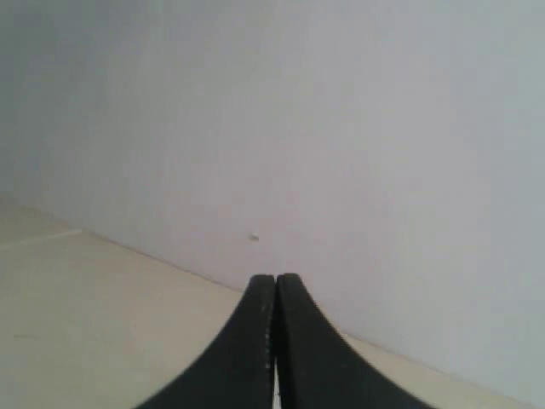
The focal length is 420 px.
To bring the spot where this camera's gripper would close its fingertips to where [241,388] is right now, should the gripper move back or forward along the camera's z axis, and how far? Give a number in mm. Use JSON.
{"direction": "back", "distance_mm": 54}

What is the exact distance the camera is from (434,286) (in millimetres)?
650

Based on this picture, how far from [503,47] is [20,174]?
1.13 m

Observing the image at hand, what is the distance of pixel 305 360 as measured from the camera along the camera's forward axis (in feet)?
0.25

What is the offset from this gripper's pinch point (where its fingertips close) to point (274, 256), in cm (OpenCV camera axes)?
(0.5, 9.6, 66.6)

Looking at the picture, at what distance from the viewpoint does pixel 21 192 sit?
1133 mm

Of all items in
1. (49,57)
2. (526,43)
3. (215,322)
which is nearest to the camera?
(526,43)

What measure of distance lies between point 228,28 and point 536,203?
55.8 cm

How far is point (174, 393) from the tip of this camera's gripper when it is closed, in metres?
0.06

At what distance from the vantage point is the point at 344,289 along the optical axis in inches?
28.59

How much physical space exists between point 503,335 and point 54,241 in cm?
89.7

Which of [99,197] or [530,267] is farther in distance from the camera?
[99,197]

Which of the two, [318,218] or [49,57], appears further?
[49,57]

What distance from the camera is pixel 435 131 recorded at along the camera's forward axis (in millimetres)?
613

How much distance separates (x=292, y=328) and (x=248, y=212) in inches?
28.05

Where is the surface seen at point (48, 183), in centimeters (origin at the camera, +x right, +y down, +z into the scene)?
(-56.5, -1.1, 107.3)

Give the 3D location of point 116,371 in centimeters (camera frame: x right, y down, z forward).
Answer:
(-20.5, 24.3, 56.0)

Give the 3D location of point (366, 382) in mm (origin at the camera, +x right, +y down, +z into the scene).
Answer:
(15, 31, 68)

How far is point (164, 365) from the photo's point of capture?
587mm

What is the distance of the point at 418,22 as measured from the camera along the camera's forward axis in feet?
1.97

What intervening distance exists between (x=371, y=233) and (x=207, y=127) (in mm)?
368

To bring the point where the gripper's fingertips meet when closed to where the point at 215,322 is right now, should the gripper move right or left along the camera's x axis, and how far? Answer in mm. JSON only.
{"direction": "left", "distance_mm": 95}

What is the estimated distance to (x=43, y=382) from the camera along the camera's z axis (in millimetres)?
522

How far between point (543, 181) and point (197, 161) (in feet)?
1.90

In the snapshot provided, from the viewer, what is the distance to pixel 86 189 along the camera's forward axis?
1.01 m

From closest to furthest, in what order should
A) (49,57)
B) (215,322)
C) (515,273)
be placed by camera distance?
(515,273) → (215,322) → (49,57)

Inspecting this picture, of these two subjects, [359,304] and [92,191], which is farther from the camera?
[92,191]
